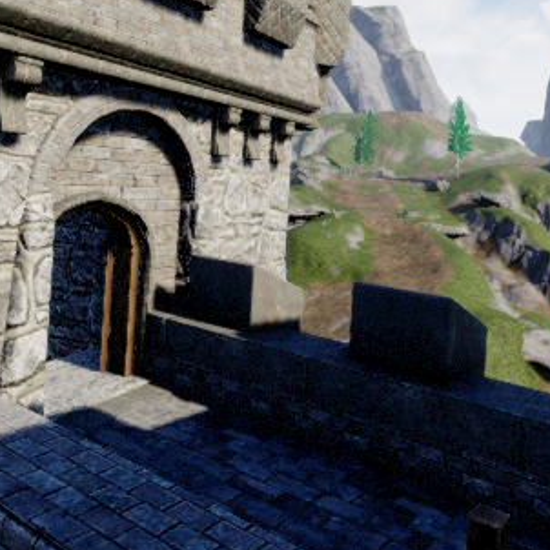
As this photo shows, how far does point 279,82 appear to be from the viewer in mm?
10728

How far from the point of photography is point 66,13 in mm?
6564

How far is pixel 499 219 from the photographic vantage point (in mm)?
58483

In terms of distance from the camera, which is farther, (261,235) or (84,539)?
(261,235)

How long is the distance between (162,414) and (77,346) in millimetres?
6069

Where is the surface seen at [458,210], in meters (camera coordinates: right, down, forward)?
(21.39, -7.66, 65.70)

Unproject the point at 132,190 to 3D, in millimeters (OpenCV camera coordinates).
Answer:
(-2155, -1351, 9092)

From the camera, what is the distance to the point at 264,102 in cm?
1062

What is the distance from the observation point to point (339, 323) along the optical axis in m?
38.5

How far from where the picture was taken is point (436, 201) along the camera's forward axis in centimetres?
7015

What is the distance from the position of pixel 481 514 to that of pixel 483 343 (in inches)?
184

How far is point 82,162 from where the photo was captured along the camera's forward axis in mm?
8288

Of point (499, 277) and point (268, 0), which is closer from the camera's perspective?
point (268, 0)

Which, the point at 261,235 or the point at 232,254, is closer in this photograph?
the point at 232,254

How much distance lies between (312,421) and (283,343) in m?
1.10

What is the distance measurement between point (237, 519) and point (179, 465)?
306 cm

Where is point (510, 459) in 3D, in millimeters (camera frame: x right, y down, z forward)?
(2407, 1827, 6059)

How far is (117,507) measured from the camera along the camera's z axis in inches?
171

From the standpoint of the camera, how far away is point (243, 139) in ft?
35.5

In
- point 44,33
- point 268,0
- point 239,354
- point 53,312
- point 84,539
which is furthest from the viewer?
point 53,312

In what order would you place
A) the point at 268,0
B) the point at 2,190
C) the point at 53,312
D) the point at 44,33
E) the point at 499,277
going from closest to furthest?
the point at 44,33 < the point at 2,190 < the point at 268,0 < the point at 53,312 < the point at 499,277

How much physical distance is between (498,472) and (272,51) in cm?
779

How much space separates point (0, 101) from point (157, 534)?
16.0 feet
